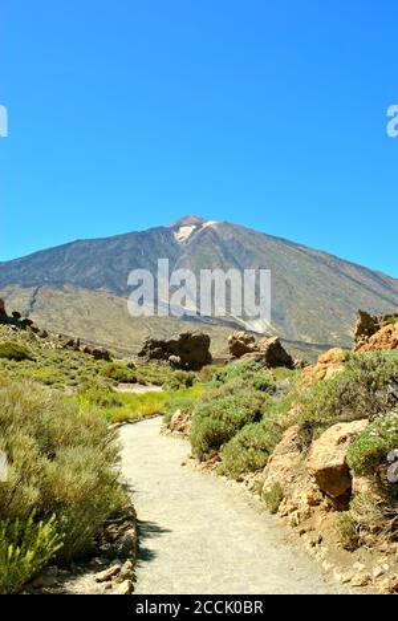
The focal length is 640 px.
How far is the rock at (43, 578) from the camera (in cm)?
588.3
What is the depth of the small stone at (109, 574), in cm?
634.4
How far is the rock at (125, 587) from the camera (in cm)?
604.3
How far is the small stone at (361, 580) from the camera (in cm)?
638.3
